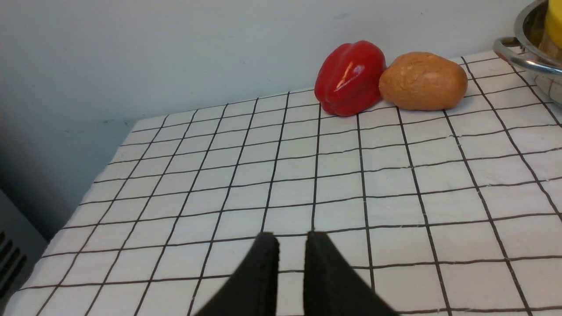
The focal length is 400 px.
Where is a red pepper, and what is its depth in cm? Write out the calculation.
Pixel: (354, 66)
Opposite edges: (344, 116), (355, 42)
Size in pixels = √((355 - 344)² + (116 - 42)²) = 75 px
True size ≈ 8.8 cm
Depth = focal length × true size / size in pixels = 400 × 8.8 / 75 = 46.9 cm
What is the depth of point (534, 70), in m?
0.34
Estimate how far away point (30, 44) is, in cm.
55.5
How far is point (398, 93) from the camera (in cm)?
43.8
